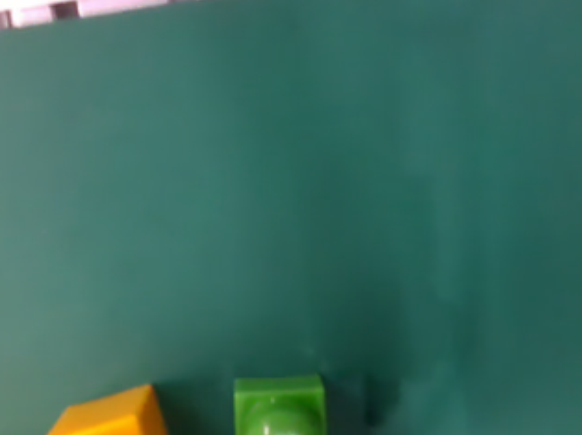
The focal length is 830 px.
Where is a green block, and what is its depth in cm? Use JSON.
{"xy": [278, 402], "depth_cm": 27.9}
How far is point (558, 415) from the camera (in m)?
0.31
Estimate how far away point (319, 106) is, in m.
0.29
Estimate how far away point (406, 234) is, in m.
0.30
